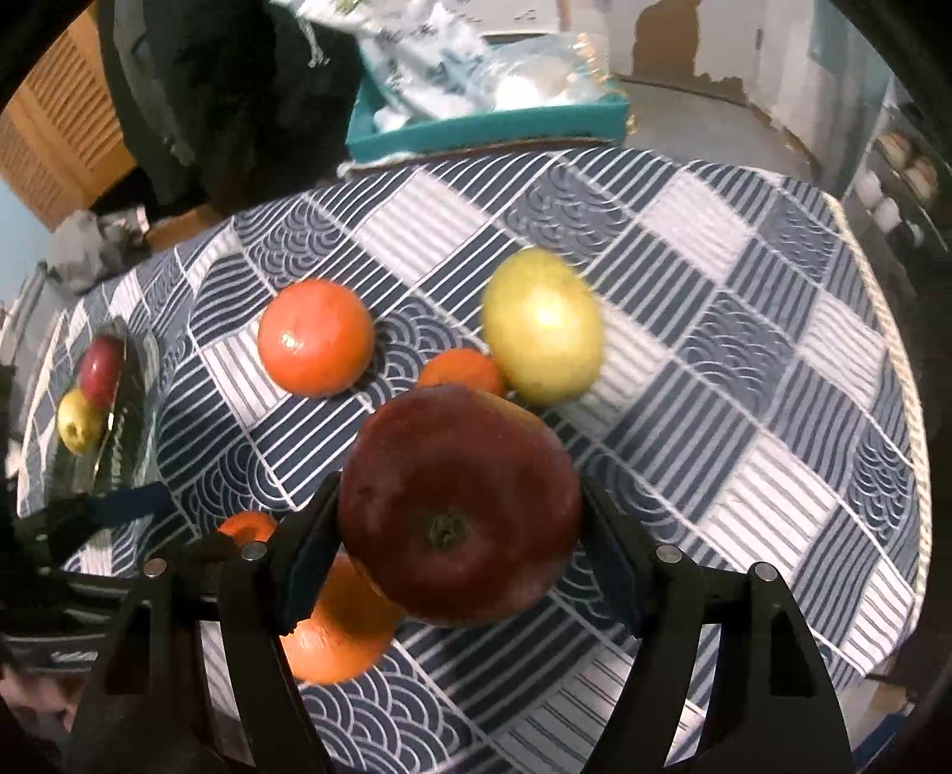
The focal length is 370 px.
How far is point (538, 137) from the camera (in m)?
0.356
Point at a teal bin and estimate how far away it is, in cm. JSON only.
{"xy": [603, 119], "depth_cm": 32.9}
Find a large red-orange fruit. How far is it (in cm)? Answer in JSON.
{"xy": [315, 331], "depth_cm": 17.2}
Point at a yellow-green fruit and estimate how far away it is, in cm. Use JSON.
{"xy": [543, 334], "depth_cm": 15.2}
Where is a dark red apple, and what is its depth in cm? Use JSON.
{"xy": [461, 503], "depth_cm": 7.7}
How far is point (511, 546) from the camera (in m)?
0.077
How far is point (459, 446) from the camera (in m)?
0.082
